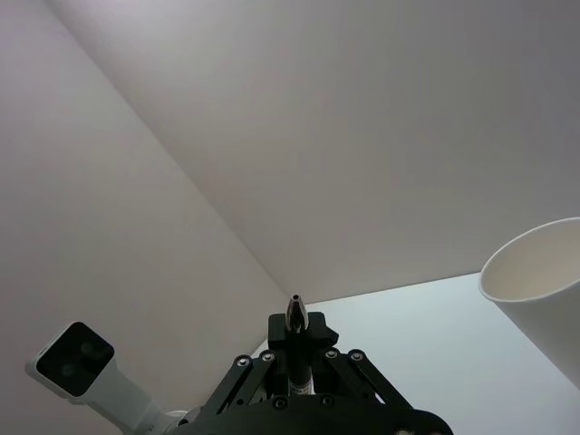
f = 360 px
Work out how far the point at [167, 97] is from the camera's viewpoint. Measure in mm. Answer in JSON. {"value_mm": 742}
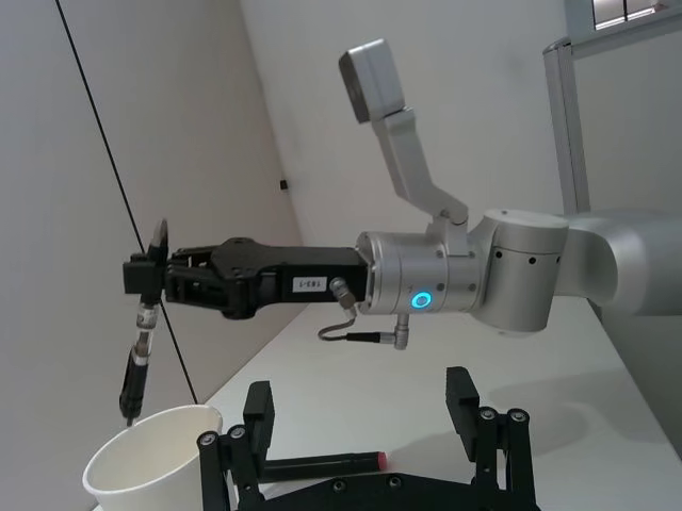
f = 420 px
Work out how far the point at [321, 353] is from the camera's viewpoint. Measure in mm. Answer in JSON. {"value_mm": 646}
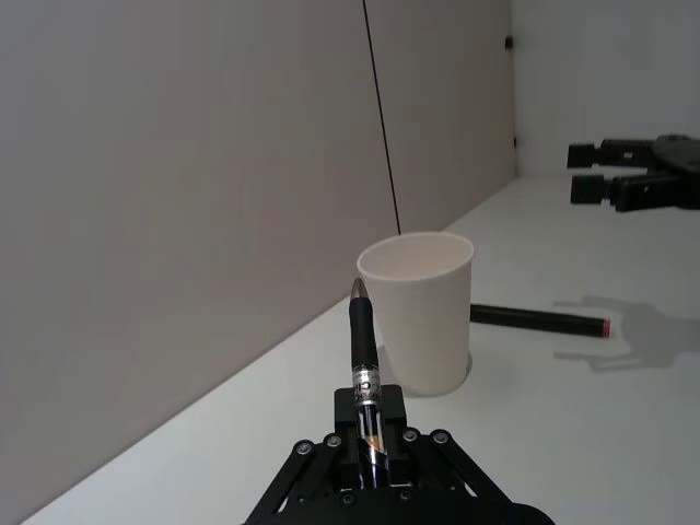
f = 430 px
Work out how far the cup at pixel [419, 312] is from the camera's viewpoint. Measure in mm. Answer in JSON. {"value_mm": 298}
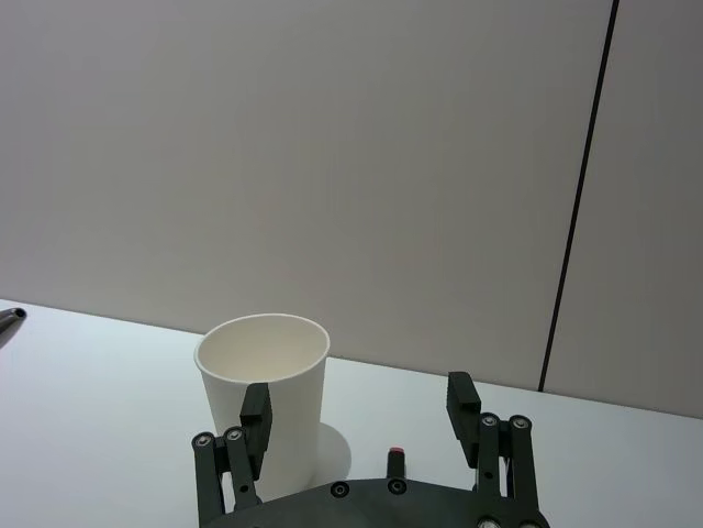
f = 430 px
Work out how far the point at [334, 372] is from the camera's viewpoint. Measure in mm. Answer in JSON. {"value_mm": 452}
